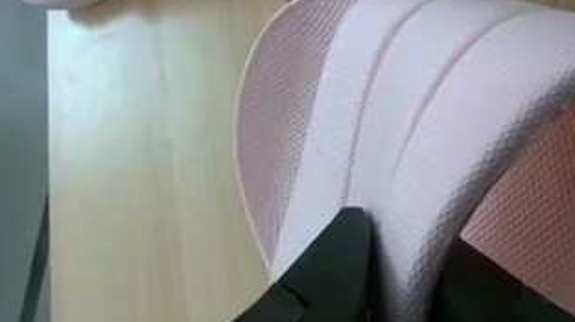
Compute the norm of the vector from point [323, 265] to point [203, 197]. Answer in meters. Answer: Roughly 0.249 m.
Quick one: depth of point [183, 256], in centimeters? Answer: 32.5 cm, roughly.
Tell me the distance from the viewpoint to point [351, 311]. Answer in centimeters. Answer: Approximately 6.9 cm.
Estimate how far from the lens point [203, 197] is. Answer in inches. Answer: Estimated at 12.8 in.
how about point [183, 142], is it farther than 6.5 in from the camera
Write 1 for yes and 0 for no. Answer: 1
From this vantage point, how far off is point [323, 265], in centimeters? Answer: The depth is 8.1 cm.
